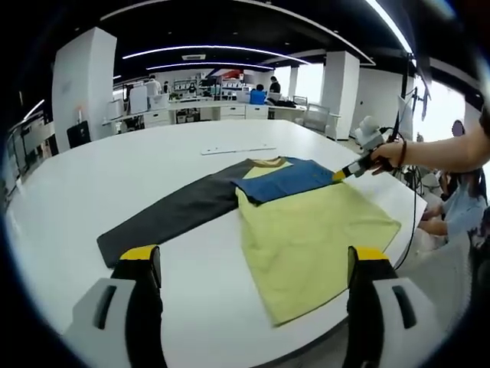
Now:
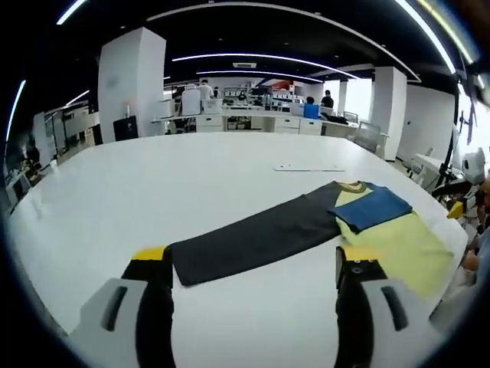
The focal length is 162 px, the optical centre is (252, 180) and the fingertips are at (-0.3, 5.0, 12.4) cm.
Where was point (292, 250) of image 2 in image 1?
[191, 223]
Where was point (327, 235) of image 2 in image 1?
[226, 208]
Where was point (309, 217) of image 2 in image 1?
[210, 192]
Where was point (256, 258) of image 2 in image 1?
[162, 235]
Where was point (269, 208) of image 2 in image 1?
[177, 190]
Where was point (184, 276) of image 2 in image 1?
[110, 260]
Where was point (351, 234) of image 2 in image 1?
[249, 205]
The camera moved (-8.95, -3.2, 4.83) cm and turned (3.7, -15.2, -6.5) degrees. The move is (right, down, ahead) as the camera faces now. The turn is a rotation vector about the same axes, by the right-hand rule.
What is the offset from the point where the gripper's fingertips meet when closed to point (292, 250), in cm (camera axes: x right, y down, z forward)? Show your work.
Match in image 1: (191, 223)
Lens distortion: too large to triangulate
Depth ≈ 25.0 cm
Right of the camera ≈ 6.7 cm
Down from the camera ≈ 11.7 cm
Offset = (right, down, depth) - fingertips = (6.7, 11.7, 25.0) - (-0.3, 5.0, 12.4) = (7.0, 6.7, 12.6) cm
If I closed now, would that point be between the fingertips? no
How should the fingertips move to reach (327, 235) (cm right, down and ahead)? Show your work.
Match in image 1: (226, 208)
Lens distortion: too large to triangulate
Depth ≈ 27.5 cm
Right of the camera ≈ 14.4 cm
Down from the camera ≈ 10.5 cm
Offset = (right, down, depth) - fingertips = (14.4, 10.5, 27.5) - (-0.3, 5.0, 12.4) = (14.7, 5.5, 15.1) cm
If I closed now, would that point be between the fingertips? no
